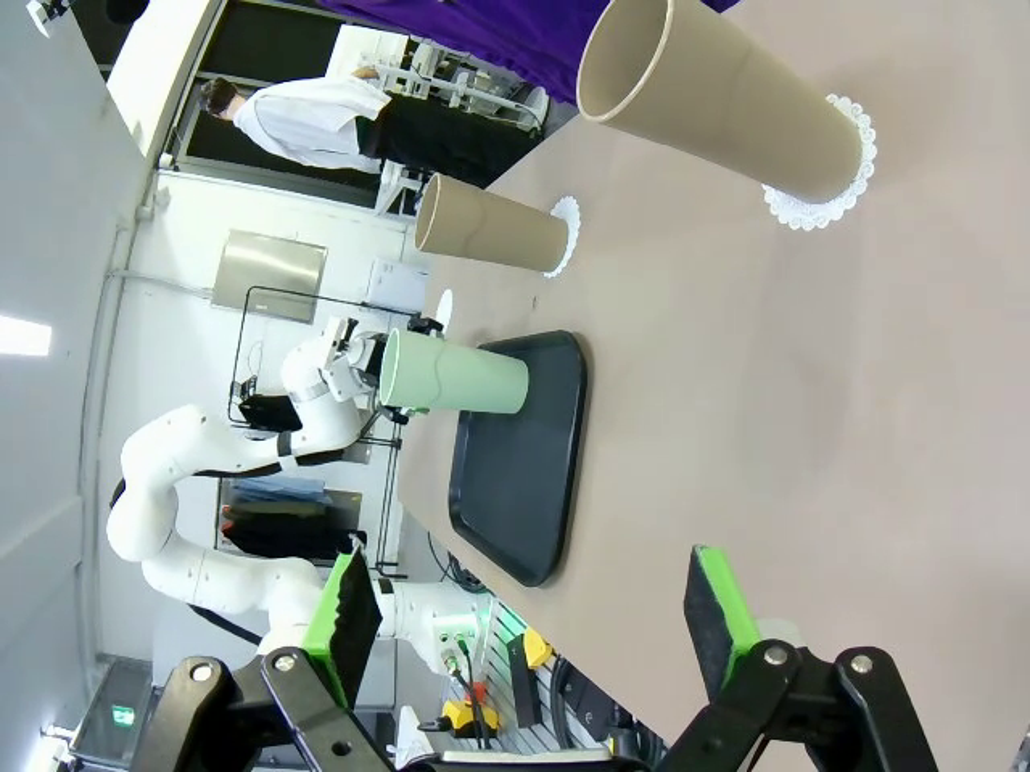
**If your gaze crosses the photo side to side and lands on the mint green cup located at (427, 370) earlier than the white scalloped paper doily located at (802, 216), which edge is it heading toward, left or right?
a. right
b. left**
a.

**If this photo were rotated 180 degrees, which side would the tan cup located at (670, 73) be on, left or right?
a. left
b. right**
a.

**Would shoving the white scalloped paper doily rightward bring it closer to the middle of the picture?
a. yes
b. no**
b.

**From which side should air be blown at the tan cup located at (670, 73) to move it away from the photo's middle, left or right?
a. right
b. left**
b.

**Comparing closeness to the camera, which of these claims is accurate: the white scalloped paper doily is nearer or the tan cup located at (670, 73) is nearer?
a. the tan cup is nearer
b. the white scalloped paper doily is nearer**
a.

